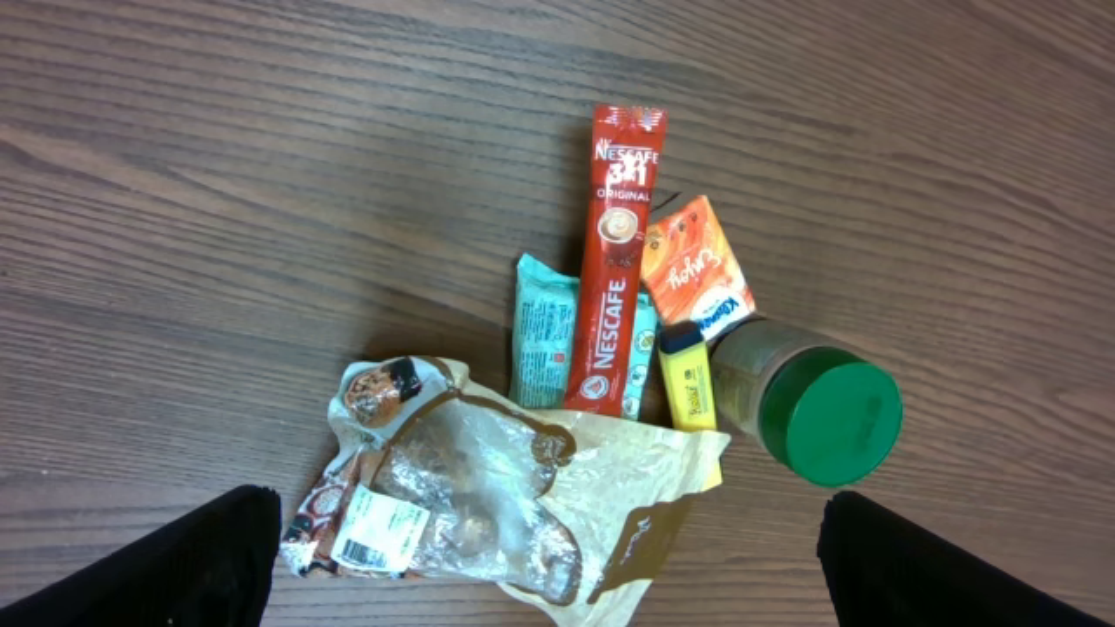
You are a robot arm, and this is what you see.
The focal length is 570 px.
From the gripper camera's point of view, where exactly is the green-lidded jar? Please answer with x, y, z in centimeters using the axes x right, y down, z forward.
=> (12.0, 4.1, 26.2)
